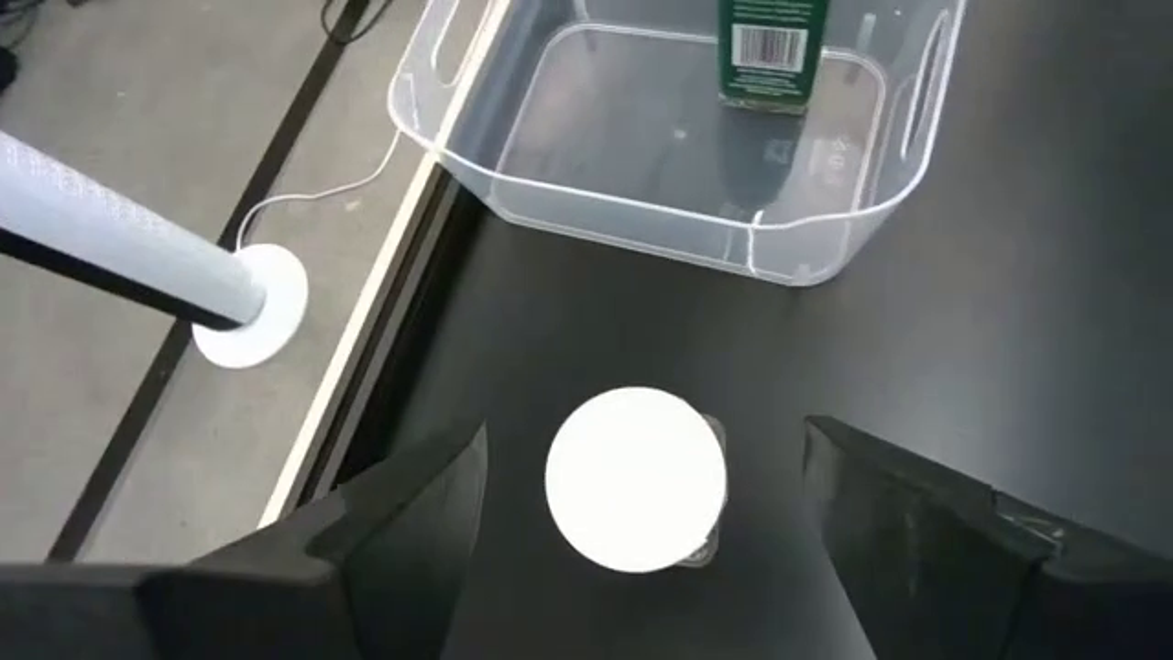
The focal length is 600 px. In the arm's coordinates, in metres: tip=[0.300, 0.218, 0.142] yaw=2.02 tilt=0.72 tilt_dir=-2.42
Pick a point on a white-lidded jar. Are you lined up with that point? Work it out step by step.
White-lidded jar: pixel (638, 481)
Where the gripper would land, going straight down: (671, 465)
Offset right in the picture ~ -0.008 m
Offset up in the picture ~ -0.003 m
Picture right, in the arm's axes = (cos(yaw), sin(yaw)) = (cos(2.02), sin(2.02)) = (-0.434, 0.901)
Picture up, in the arm's axes = (-sin(yaw), cos(yaw)) = (-0.901, -0.434)
Move = offset right * picture right + offset up * picture up = -0.008 * (-0.434, 0.901) + (-0.003) * (-0.901, -0.434) = (0.006, -0.006) m
Target = tip + move = (0.300, 0.218) + (0.006, -0.006) = (0.306, 0.212) m
Distance to move = sqrt(0.006**2 + (-0.006)**2) = 0.008 m
Lined up (within 0.02 m)? 0.008 < 0.02, so yes
